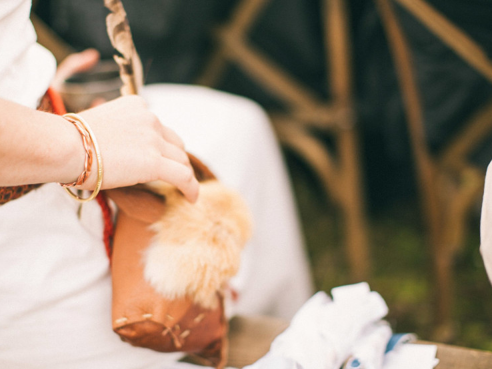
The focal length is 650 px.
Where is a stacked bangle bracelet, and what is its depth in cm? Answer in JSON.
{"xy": [88, 157], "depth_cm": 49.9}
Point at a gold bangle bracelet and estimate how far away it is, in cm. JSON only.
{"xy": [97, 153], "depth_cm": 50.1}
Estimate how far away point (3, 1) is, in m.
0.526
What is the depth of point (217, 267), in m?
0.554
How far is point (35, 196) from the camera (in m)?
0.553
